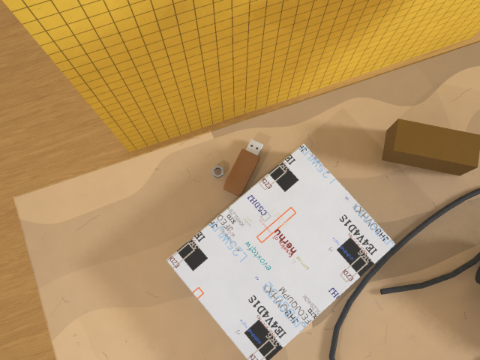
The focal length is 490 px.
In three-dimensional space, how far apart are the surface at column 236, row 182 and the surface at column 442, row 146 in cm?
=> 17.4
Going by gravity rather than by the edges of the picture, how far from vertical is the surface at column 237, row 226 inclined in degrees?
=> 90
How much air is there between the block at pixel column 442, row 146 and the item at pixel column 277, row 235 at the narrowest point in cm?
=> 5.2
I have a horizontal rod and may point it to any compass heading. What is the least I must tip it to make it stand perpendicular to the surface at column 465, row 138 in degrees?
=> 90
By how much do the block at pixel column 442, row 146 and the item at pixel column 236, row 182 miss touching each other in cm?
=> 10.7
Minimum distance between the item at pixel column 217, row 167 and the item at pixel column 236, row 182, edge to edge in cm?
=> 0.5
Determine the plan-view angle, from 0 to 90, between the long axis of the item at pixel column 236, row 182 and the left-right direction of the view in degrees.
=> 64
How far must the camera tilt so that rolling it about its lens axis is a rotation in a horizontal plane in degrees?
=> 12
